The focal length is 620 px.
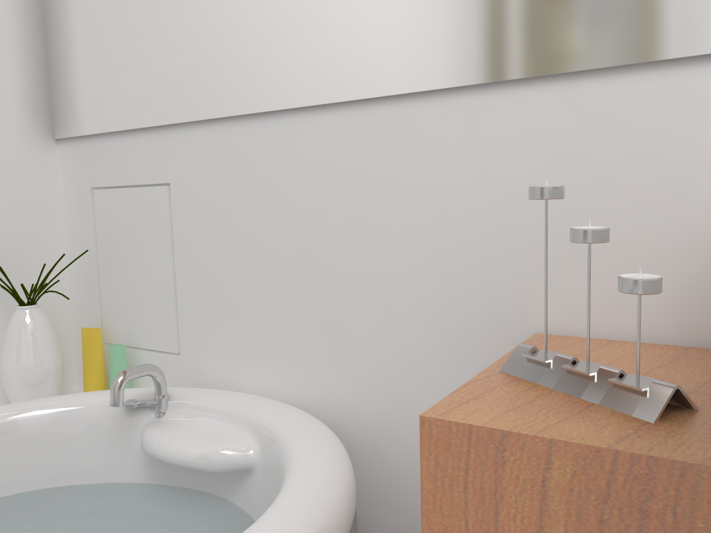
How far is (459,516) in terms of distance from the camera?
513mm

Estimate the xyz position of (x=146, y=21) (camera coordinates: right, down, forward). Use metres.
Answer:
(-0.39, -0.45, 1.14)

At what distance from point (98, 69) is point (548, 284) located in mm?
968

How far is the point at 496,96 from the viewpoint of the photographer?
2.70 ft

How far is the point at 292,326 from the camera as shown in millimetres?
1047

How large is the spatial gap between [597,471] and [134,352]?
1.04 metres

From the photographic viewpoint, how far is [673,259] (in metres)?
0.73

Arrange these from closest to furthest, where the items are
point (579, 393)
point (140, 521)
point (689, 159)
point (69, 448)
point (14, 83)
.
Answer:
point (579, 393)
point (689, 159)
point (140, 521)
point (69, 448)
point (14, 83)

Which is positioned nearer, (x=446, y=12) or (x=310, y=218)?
(x=446, y=12)

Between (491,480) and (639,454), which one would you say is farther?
(491,480)

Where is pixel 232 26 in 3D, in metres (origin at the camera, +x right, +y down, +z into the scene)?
(-0.21, -0.40, 1.04)

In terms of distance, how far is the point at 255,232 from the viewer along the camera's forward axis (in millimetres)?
1068

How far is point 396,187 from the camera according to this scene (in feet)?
3.00

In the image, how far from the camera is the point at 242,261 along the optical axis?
1.09 meters

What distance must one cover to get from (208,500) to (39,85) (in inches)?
36.4

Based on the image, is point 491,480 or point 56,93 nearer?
point 491,480

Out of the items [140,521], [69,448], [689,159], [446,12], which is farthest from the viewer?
[69,448]

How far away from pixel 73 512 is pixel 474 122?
32.7 inches

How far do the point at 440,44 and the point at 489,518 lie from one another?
617 millimetres

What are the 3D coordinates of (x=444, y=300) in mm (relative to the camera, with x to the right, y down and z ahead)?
(128, 49, 893)

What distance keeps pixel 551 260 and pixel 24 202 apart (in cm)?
106

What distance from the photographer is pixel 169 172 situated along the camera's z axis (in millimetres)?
1164

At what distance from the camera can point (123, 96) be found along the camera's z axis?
1.20 meters
